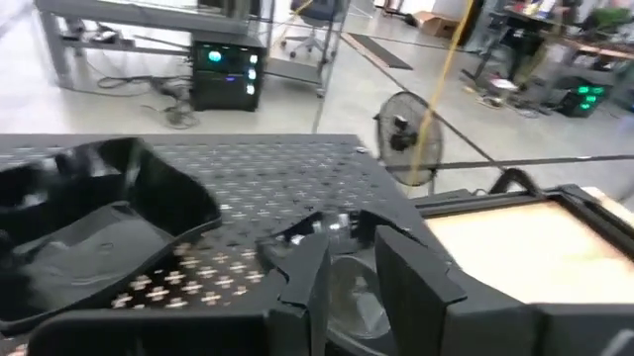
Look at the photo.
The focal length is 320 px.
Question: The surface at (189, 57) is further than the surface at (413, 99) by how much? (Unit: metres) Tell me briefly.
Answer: Around 0.34 m, I think.

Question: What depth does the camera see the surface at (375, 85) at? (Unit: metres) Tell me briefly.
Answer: I'd say 3.45 m.

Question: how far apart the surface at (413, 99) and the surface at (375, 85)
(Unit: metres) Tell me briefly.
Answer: Somewhere around 1.84 m.

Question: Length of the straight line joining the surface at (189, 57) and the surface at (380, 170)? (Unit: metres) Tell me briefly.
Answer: Estimated: 2.13 m.

